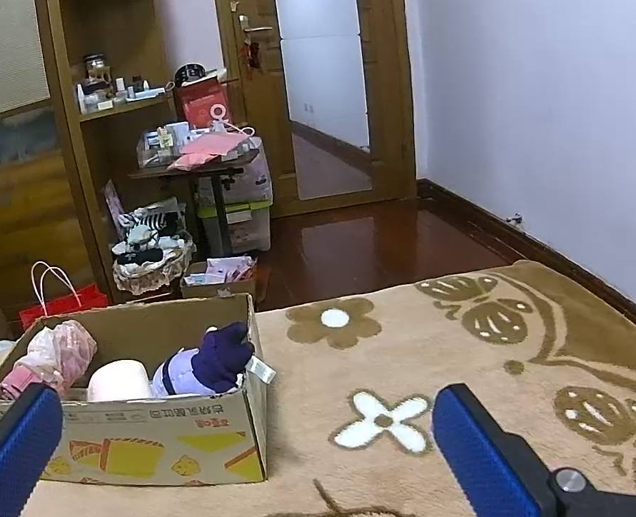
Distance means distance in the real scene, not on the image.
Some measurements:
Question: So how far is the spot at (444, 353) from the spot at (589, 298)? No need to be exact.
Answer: 11 inches

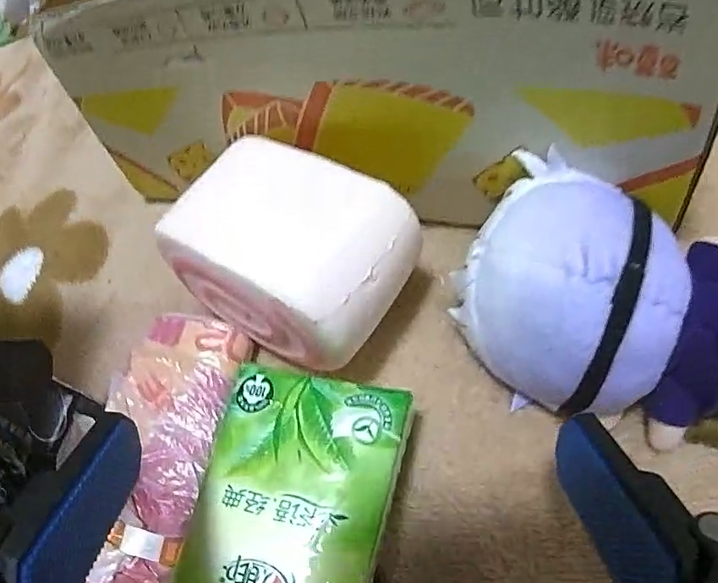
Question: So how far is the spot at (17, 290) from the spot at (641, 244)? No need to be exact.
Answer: 11 inches

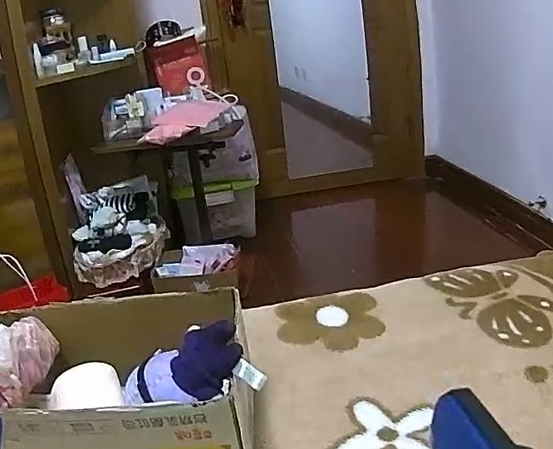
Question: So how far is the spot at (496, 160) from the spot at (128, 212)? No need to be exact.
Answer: 54 inches

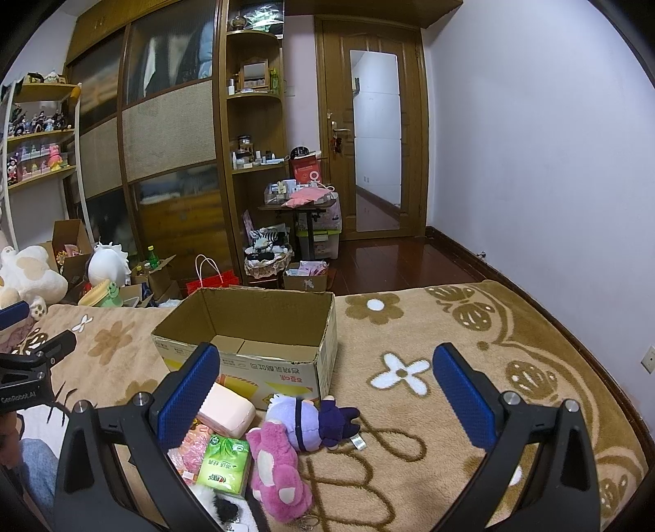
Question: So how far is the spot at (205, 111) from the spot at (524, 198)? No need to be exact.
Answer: 71 inches

